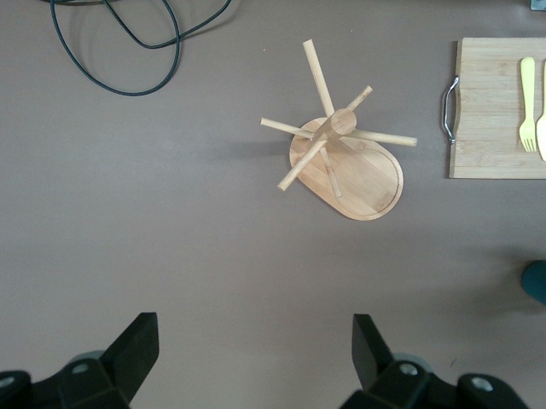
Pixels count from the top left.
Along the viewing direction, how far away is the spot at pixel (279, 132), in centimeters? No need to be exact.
59
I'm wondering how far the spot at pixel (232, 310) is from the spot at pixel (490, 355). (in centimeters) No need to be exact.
51
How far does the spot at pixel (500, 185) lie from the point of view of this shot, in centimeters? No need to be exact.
60
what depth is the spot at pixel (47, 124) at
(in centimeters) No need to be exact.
59
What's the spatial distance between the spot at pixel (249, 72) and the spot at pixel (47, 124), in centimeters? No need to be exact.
37
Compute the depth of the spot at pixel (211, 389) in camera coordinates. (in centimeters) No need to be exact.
64
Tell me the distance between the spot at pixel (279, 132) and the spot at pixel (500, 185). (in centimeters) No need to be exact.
41
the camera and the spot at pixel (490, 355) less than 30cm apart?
No
